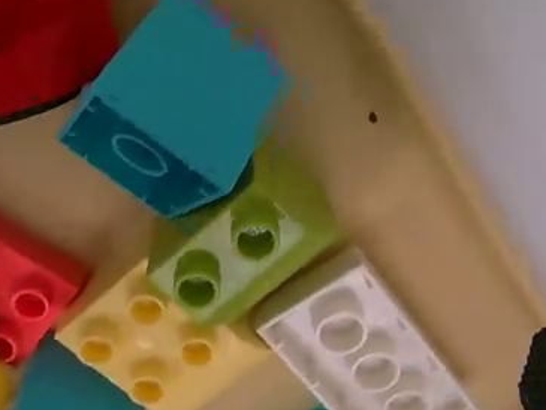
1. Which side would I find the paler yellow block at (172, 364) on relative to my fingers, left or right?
left
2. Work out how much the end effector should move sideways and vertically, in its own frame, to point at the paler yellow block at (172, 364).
1.7 cm left / 3.4 cm down
